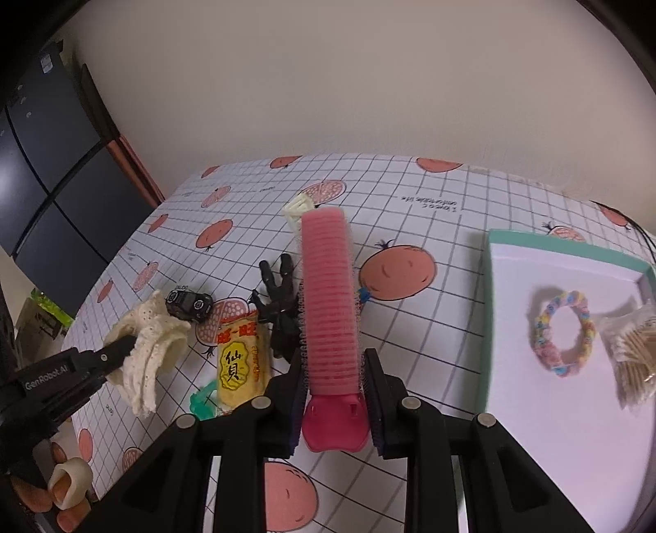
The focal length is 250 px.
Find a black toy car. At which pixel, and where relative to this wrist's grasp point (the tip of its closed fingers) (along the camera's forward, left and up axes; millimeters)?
[189, 303], offset (116, 159, 20)

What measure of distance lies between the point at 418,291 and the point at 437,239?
0.214 feet

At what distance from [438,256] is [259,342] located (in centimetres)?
17.5

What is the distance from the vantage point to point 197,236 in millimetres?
373

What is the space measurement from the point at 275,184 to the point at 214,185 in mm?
209

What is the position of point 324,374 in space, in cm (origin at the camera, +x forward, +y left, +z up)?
(9.3, 0.3, -3.3)

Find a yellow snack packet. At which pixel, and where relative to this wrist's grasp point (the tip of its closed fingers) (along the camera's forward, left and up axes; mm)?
(242, 361), offset (50, 70, -19)

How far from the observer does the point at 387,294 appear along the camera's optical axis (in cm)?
21.1

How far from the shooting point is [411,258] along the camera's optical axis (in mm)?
226

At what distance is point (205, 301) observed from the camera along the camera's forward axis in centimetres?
24.8

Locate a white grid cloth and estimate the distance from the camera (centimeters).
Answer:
(431,229), 24.0 centimeters

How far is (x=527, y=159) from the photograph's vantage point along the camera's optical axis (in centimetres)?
26.2

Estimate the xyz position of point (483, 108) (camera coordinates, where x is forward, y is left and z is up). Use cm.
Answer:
(24.7, -22.0, 26.4)

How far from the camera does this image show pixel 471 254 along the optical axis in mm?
209

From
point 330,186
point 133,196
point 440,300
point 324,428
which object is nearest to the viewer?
point 324,428

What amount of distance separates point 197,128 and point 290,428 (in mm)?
870

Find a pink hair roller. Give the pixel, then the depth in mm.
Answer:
(328, 295), 98 mm

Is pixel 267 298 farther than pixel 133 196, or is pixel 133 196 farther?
pixel 133 196

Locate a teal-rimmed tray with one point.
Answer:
[488,311]

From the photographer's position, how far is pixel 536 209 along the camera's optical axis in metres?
0.215

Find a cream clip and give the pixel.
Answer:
(297,207)

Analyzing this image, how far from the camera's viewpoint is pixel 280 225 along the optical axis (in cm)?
31.3

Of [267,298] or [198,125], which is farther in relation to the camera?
[198,125]
